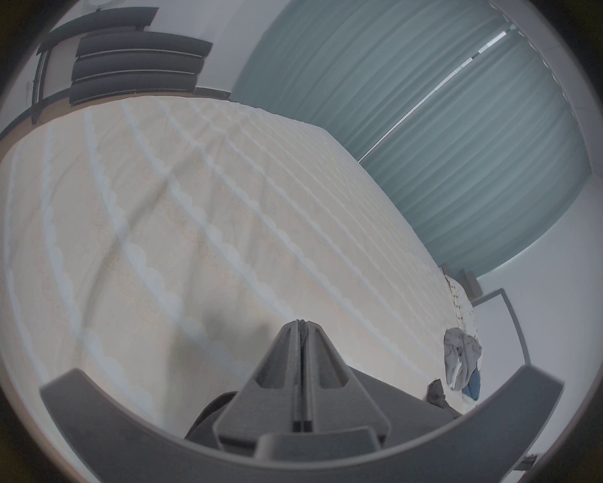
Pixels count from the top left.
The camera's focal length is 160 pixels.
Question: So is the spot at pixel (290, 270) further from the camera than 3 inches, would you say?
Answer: Yes

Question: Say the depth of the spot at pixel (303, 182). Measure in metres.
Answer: About 0.352 metres from the camera.

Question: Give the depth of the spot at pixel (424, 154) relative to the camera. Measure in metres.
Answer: About 1.056 metres.

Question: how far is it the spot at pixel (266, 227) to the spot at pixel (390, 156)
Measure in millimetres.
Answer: Best guess: 1450 millimetres.

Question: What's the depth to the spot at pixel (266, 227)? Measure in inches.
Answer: Estimated at 8.7 inches.

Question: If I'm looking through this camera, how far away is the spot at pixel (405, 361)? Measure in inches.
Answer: The spot at pixel (405, 361) sits about 9.9 inches away.

